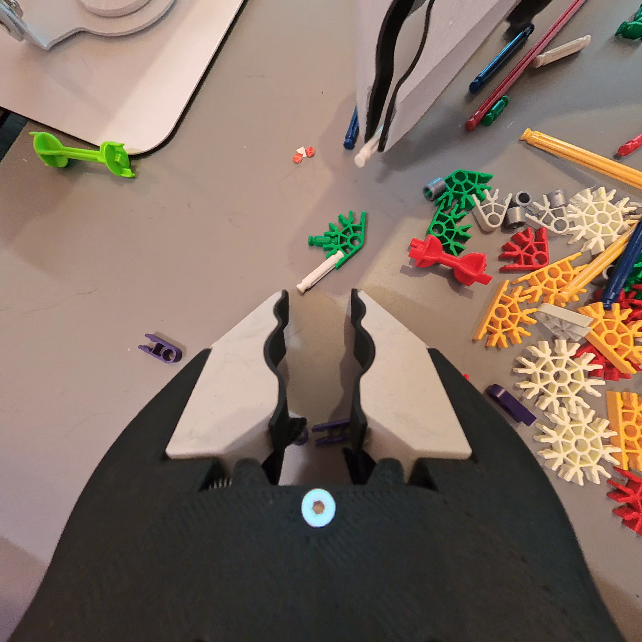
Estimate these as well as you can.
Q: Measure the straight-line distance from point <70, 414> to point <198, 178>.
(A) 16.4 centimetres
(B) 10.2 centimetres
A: (A)
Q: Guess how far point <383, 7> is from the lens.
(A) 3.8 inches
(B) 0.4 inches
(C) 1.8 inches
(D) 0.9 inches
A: (A)
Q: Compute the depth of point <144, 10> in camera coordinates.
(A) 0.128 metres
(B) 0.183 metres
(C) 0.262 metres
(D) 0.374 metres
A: (B)
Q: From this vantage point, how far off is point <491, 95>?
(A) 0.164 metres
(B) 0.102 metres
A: (A)
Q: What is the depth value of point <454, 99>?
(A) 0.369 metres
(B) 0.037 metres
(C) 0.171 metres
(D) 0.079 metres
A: (C)
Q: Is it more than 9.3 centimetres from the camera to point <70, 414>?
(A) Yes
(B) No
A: (A)
